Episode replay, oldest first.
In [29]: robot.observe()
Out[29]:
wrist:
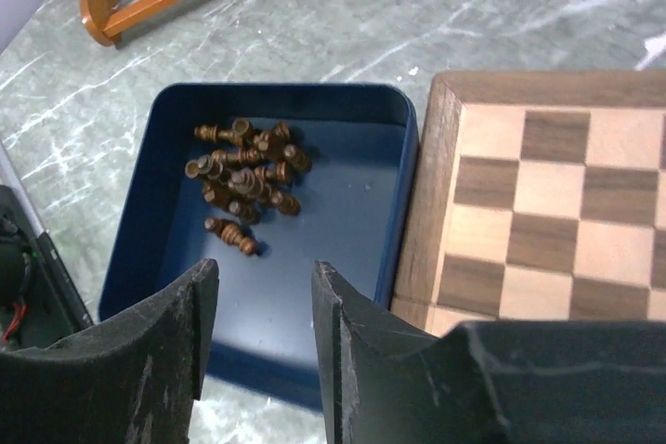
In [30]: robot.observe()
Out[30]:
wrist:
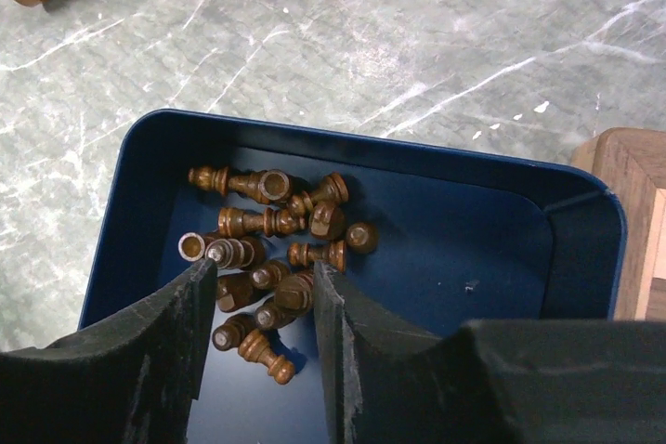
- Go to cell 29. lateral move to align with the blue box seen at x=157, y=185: 3.5 inches left.
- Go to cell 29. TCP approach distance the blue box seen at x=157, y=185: 5.4 inches.
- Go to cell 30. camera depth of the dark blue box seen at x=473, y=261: 7.2 inches.
